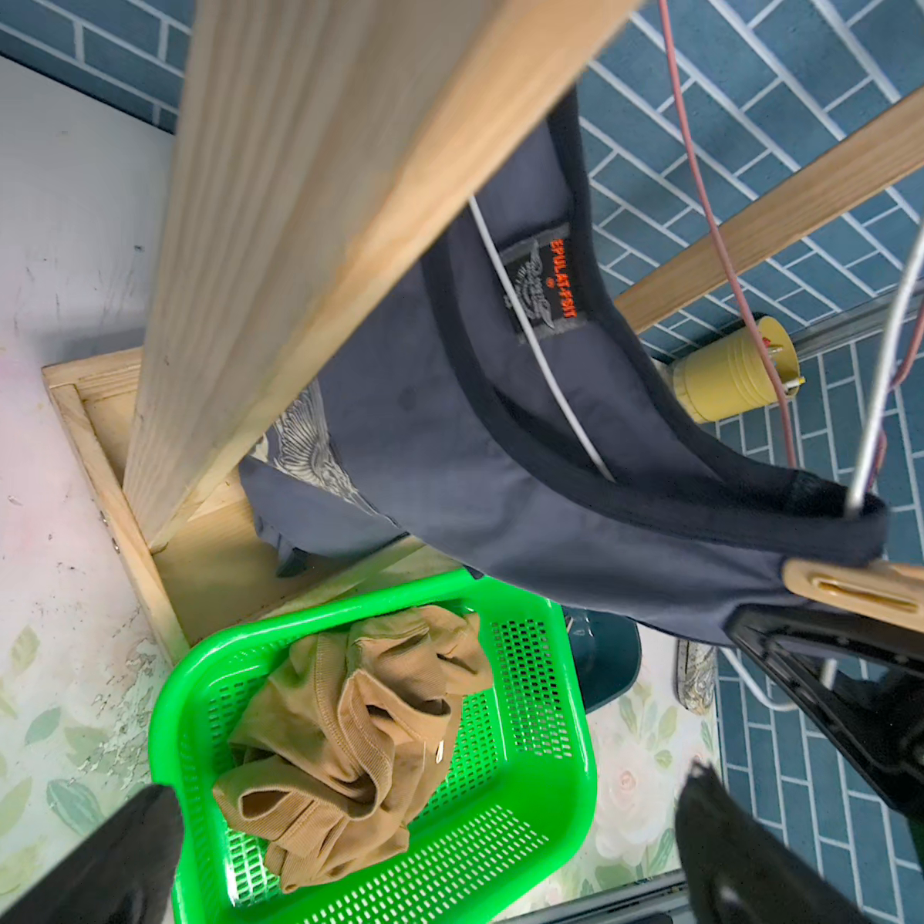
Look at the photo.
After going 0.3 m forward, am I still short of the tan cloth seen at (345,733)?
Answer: no
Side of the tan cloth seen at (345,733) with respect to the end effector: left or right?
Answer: left
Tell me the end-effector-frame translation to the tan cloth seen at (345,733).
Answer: left by 0.058 m, down by 0.236 m, forward by 0.209 m
